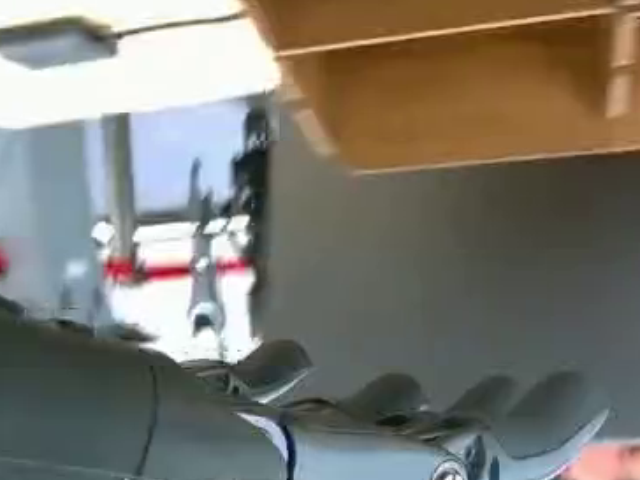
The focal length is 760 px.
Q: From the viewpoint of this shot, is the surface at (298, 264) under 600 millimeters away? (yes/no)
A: Yes
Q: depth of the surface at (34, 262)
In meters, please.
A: 1.564 meters.
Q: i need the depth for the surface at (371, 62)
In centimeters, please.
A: Its depth is about 27.6 centimeters.
